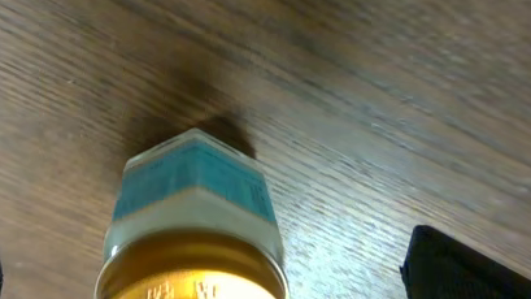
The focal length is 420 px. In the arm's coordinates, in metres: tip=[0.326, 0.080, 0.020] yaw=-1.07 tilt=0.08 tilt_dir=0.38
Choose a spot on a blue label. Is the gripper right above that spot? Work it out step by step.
Blue label: at (195, 165)
Where the gripper would land: (202, 252)
Offset right in the picture ≈ -0.002 m
Offset up in the picture ≈ 0.017 m
Picture right, in the arm's axes = (cos(yaw), sin(yaw)) = (cos(-1.07), sin(-1.07)) = (0.480, -0.877)
Picture up, in the arm's axes = (-sin(yaw), cos(yaw)) = (0.877, 0.480)
Move = offset right × picture right + offset up × picture up = -0.002 × (0.480, -0.877) + 0.017 × (0.877, 0.480) = (0.014, 0.010) m
Target = tip + move = (0.326, 0.080) + (0.014, 0.010) = (0.340, 0.090) m
Distance to move = √(0.014² + 0.010²) = 0.017 m
Lined up (within 0.02 m)? 0.017 < 0.02, so yes
